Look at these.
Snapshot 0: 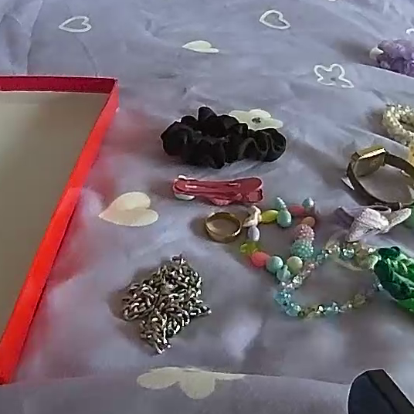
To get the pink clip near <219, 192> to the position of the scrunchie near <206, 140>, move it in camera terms 5 millimeters to the left, 40 millimeters up and 27 millimeters forward.
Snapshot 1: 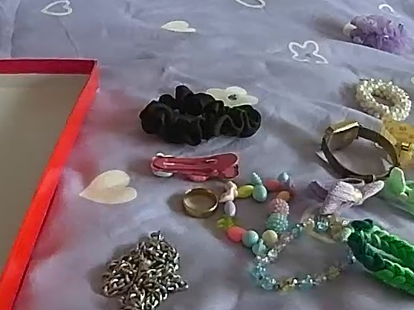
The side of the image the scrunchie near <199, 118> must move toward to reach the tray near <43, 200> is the left.
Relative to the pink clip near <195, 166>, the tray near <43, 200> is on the left in the image.
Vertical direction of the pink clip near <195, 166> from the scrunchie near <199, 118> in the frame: down
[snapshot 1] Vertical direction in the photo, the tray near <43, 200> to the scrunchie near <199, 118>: up.
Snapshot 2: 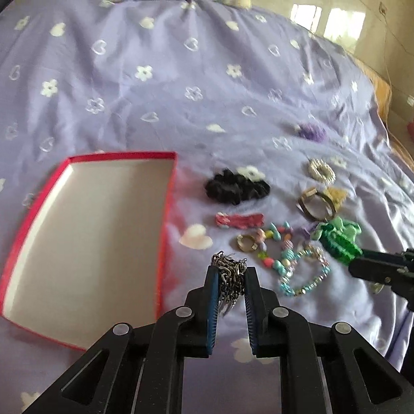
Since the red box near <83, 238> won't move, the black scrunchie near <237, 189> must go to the left in the image to meet it.
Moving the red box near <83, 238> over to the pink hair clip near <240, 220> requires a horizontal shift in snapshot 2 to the right.
